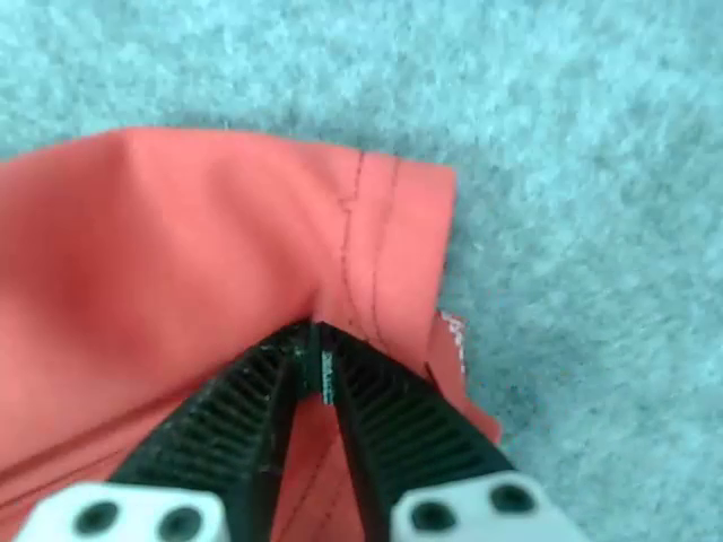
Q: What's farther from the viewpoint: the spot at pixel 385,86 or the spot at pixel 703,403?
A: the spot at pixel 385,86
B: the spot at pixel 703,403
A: B
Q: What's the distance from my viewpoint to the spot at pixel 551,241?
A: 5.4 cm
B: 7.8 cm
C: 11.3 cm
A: C
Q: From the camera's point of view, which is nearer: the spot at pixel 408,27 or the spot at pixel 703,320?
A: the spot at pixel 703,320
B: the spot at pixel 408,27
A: B
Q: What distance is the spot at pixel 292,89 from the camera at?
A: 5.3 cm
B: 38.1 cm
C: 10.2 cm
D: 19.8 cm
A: C
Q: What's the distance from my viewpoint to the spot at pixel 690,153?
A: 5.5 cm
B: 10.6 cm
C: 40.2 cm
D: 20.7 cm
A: B
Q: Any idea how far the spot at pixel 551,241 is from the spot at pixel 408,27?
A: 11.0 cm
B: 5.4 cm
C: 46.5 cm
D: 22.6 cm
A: B
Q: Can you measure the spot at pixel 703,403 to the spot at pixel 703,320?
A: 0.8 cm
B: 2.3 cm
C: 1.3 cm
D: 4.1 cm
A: B
